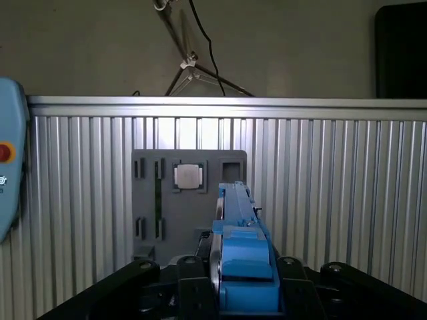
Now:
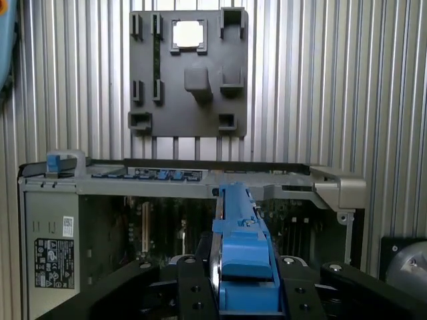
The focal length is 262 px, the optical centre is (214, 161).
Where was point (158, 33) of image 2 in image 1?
[159, 178]
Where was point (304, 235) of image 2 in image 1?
out of view
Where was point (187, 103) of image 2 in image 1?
[188, 237]
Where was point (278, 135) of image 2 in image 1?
hidden
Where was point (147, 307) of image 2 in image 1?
on the gripper
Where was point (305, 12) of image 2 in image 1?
[303, 150]
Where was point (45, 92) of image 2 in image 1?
[51, 223]
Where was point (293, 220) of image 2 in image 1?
out of view
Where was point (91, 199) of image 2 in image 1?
out of view
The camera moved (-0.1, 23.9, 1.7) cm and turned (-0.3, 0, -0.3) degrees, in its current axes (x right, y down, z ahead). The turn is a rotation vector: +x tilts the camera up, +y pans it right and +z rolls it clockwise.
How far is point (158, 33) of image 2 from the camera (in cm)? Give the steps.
In image 1: (159, 178)
Lens distortion: small
Corrected for the turn = (159, 178) rotated by (0.3, 0, 0.3) degrees = (159, 176)
Shift in y = 176 − 33 = 143 px
Pixels from centre = 176 − 161 = 15 px
Depth = (focal length × move down − pixels from centre × move ahead) / shift = (262 × 23.9 − 15 × 1.7) / 143 = (6261.8 − 25.5) / 143 = 6236.3 / 143 = 43.6 cm
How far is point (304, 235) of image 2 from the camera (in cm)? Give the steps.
In image 1: out of view, so can't triangulate
Estimated depth ≈ 46.0 cm
